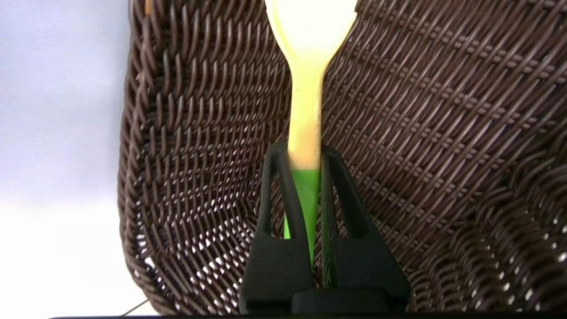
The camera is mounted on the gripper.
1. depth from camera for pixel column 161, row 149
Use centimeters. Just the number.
16
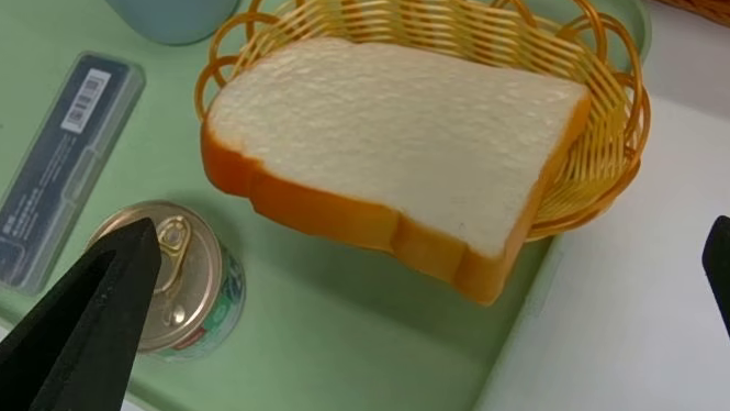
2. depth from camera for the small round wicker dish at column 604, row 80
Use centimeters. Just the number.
28
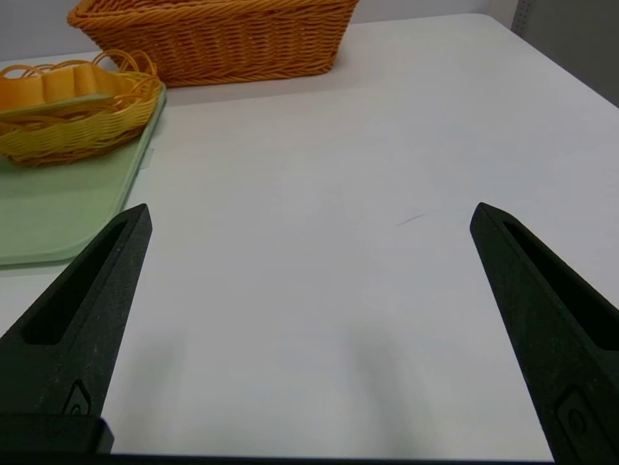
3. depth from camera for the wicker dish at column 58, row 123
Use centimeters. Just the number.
30
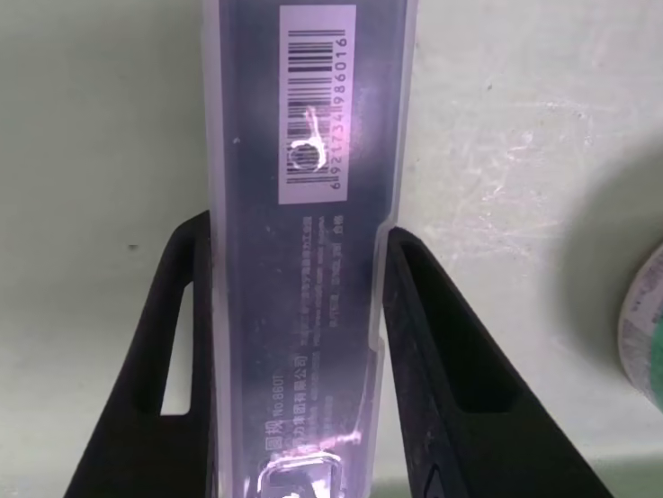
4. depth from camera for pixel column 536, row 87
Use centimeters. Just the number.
13
